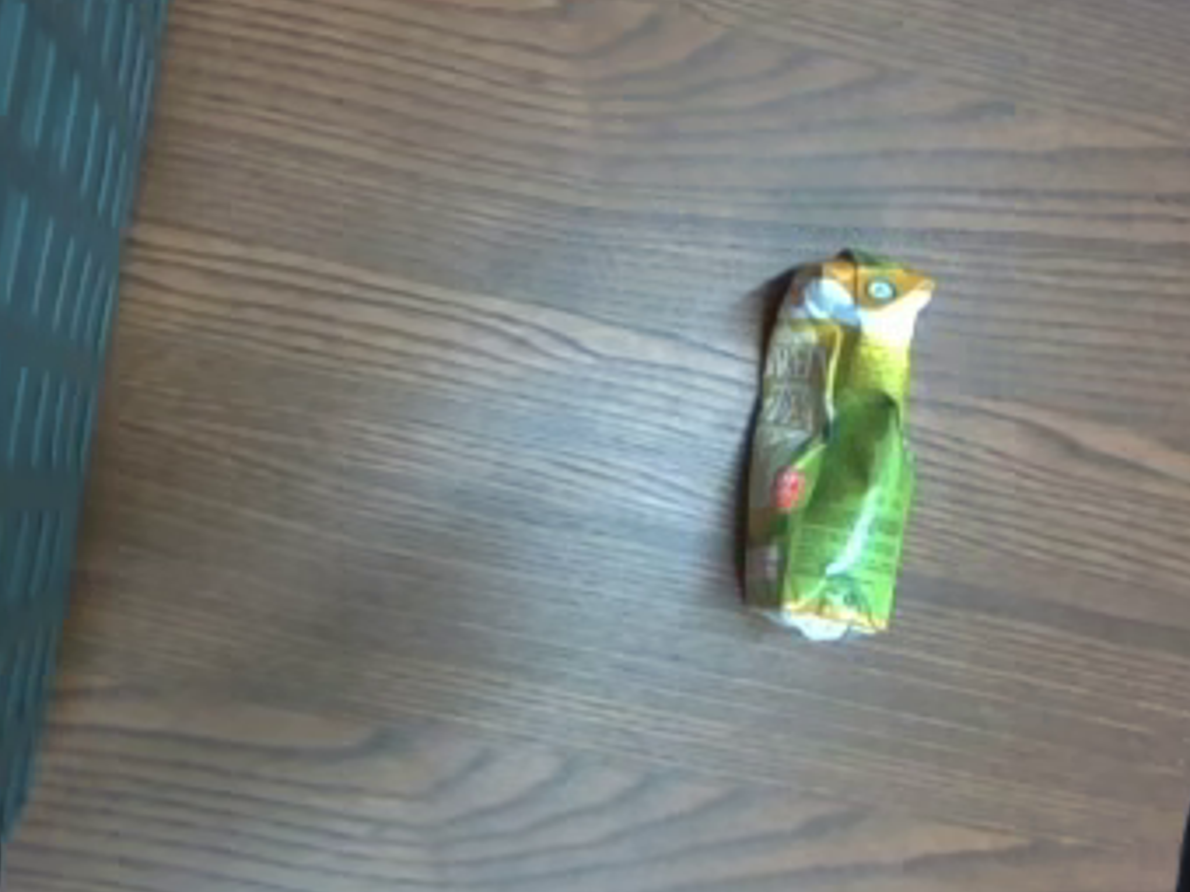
The green snack packet at x=827, y=463 — how wide is it in reality, in inches? Leave out the unit. -> 2.2
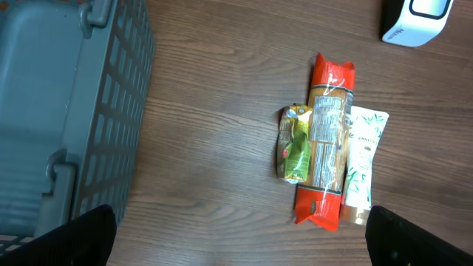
The packet at x=294, y=150 — how wide is it in reality, in inches? Leave out the unit. -> 2.0
